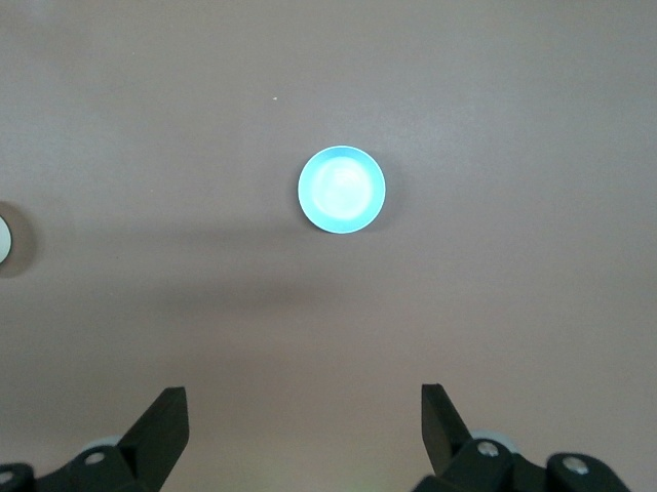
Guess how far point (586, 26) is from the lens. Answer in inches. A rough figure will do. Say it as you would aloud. Twenty-one inches.
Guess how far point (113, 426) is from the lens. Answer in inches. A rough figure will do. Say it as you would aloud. Twenty-six inches.
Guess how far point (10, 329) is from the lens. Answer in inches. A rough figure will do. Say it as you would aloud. Twenty-five inches.
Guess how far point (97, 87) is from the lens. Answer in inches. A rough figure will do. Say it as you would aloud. Twenty-three inches.
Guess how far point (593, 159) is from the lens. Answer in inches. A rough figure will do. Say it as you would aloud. Twenty-three inches.
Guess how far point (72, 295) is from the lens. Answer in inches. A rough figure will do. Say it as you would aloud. Twenty-five inches.
